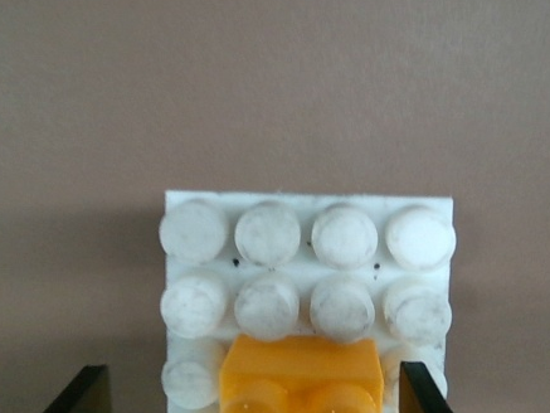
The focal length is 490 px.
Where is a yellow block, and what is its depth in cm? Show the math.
Position in the image: (300, 390)
Opposite edges: (221, 399), (380, 408)
Span in pixels = sqrt((380 - 221)^2 + (408 - 399)^2) = 159 px
True span ≈ 5.8 cm
Depth = focal length * true span / span in pixels = 490 * 5.8 / 159 = 17.9 cm
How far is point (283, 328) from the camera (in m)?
0.21
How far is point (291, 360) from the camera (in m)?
0.19
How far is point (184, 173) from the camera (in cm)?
22.0
